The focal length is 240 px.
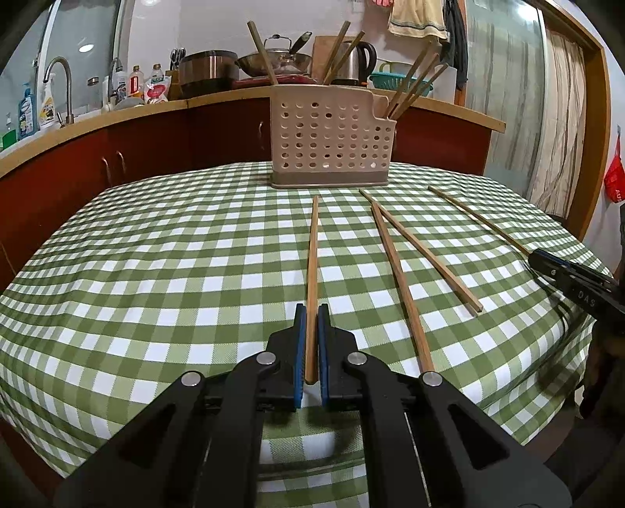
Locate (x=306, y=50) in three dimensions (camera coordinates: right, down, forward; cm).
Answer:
(-3.1, -106.4, 93.8)

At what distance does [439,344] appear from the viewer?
122mm

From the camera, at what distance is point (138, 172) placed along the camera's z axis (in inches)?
22.71

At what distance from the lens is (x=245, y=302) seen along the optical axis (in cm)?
15.0

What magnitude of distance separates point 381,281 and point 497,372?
0.107m

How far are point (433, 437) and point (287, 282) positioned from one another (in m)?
0.137

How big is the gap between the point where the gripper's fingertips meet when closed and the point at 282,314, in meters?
0.023

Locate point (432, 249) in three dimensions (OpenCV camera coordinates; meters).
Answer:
(0.114, -0.003, 0.209)

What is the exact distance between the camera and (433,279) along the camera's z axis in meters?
0.172

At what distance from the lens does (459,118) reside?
55.5cm

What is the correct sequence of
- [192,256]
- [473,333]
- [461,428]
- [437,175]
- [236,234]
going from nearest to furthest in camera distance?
[461,428]
[473,333]
[192,256]
[236,234]
[437,175]

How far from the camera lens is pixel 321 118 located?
0.278 metres

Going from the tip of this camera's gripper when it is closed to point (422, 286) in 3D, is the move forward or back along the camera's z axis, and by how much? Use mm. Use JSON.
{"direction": "forward", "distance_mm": 36}

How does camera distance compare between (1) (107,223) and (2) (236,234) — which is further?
(1) (107,223)

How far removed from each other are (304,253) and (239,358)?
0.105m

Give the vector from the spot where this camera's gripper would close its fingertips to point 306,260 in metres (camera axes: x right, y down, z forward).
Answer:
(-0.005, -0.028, 0.058)

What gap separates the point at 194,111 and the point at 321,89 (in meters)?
0.725

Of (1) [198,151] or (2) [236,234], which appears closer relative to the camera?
(2) [236,234]

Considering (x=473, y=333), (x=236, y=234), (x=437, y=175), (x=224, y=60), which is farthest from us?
(x=224, y=60)

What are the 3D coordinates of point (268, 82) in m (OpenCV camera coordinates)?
(-0.162, -0.623, 0.712)

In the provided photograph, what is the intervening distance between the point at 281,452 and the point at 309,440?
0.045ft

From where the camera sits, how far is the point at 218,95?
666 millimetres

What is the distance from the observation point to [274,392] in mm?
63

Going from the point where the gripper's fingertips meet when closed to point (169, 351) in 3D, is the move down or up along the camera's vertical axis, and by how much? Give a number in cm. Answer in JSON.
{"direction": "down", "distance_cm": 2.2}

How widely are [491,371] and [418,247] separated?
0.426ft

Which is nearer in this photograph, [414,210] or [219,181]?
[414,210]

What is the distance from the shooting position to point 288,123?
0.913 ft
